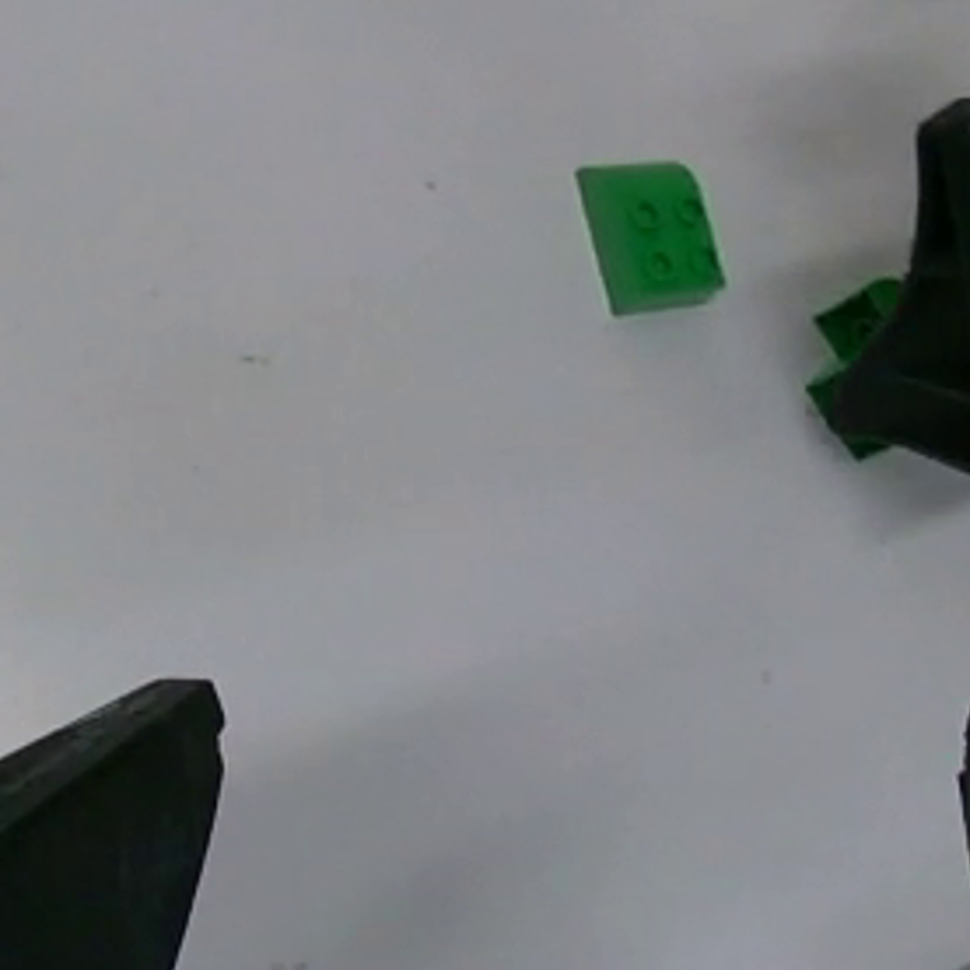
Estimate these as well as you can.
the green lego at column 649, row 225 - width (inches) ... 1.4
the green lego at column 649, row 225 camera distance (inches) ... 16.3
